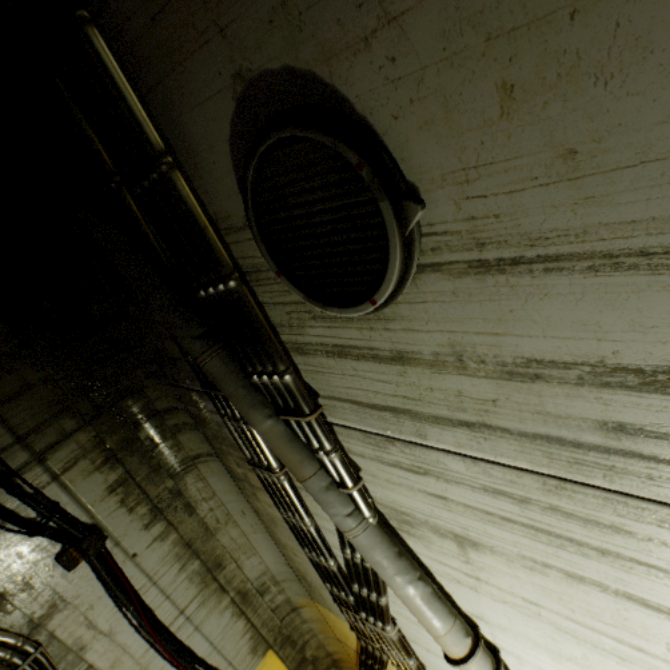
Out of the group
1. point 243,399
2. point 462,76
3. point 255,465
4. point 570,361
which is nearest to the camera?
point 462,76

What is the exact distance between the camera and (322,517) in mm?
3698

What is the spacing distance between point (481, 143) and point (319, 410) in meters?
1.71

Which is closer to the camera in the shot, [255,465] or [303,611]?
[255,465]

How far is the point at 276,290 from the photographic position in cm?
226

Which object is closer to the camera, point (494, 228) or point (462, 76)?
point (462, 76)

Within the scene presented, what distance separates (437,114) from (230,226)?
124cm

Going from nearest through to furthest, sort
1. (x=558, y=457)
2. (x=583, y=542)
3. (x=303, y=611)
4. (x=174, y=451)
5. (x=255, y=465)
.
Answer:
(x=558, y=457) < (x=583, y=542) < (x=255, y=465) < (x=174, y=451) < (x=303, y=611)

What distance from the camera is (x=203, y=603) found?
494 cm

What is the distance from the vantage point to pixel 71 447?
395 cm

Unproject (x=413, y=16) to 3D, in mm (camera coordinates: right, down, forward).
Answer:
(214, -853, 1198)

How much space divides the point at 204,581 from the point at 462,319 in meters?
4.90

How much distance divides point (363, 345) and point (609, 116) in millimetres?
1291

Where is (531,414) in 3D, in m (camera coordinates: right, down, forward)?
(0.79, 0.32, 1.66)

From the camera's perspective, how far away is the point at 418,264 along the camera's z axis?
5.30ft

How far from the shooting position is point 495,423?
180 cm

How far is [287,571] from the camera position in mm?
5498

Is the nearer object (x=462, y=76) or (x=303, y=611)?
(x=462, y=76)

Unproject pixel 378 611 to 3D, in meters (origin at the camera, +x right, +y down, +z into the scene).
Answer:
(0.41, 2.59, 3.82)

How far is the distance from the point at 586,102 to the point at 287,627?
272 inches

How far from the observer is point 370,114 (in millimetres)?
1422

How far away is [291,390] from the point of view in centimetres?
246

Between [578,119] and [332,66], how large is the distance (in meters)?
0.77
